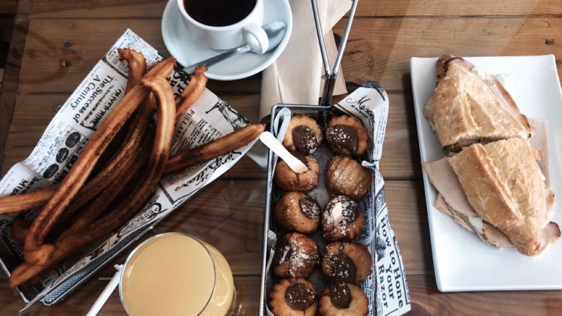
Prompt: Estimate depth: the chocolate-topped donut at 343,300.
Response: I'd estimate 0.527 metres.

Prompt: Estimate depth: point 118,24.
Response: I'd estimate 0.676 metres.

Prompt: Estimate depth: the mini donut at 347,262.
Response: I'd estimate 0.542 metres.

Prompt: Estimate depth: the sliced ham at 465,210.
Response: I'd estimate 0.571 metres.

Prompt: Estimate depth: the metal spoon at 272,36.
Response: I'd estimate 0.624 metres.

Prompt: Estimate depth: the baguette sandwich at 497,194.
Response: I'd estimate 0.563 metres.

